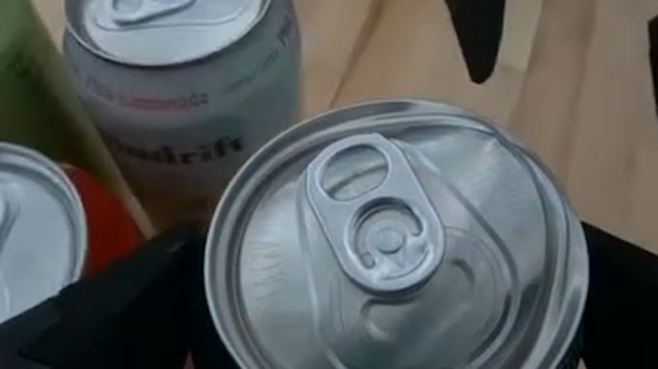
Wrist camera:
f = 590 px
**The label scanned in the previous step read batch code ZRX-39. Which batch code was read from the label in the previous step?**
The batch code read was ZRX-39.

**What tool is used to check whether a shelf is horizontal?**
A spirit level

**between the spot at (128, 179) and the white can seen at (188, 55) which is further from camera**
spot at (128, 179)

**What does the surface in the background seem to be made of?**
It seems to be made of light-coloured wood.

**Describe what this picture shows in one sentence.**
A close view from above shows the silver top of an unopened drink can, with other cans beside it and a pale wooden surface behind.

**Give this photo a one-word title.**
Cans

